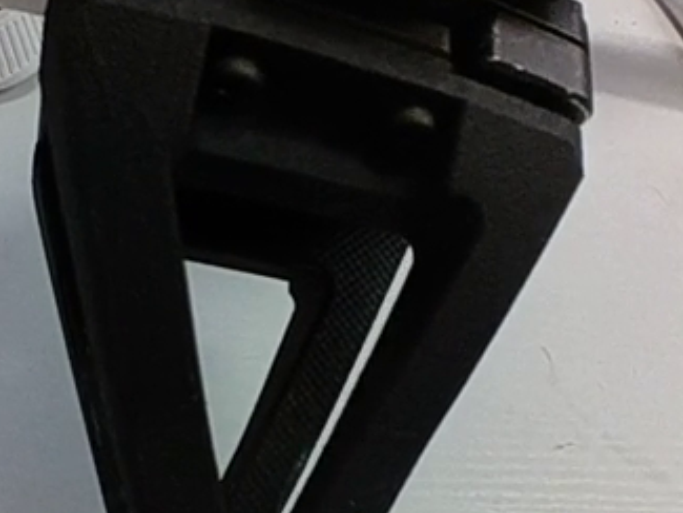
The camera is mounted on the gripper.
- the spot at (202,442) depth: 75 millimetres.
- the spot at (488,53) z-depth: 80 millimetres.
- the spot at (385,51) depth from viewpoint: 77 millimetres.
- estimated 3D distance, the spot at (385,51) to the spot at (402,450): 47 millimetres.
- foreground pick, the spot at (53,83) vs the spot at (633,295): The spot at (53,83).
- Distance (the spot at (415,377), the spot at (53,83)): 52 millimetres.
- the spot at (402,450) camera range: 85 millimetres.
